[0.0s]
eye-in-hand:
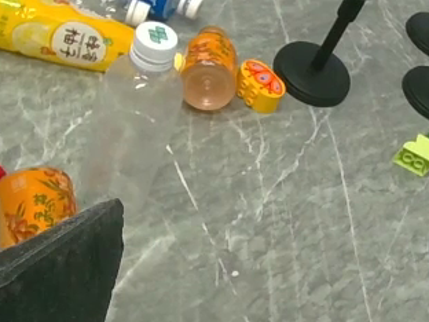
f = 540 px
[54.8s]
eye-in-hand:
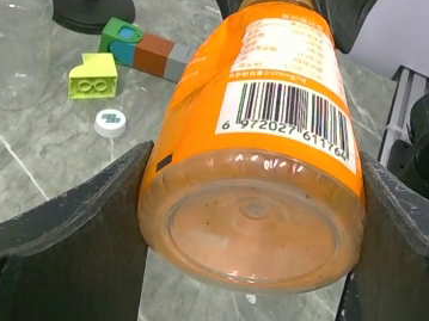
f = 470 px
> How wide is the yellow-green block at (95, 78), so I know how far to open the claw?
~4.7 centimetres.
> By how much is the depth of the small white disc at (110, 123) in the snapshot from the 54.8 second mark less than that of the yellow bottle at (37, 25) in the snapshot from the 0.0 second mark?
7.1 centimetres.
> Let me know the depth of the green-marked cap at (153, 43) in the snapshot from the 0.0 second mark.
~36.5 centimetres.
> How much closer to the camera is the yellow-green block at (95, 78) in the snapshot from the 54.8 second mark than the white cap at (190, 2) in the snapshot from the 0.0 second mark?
18.5 centimetres.
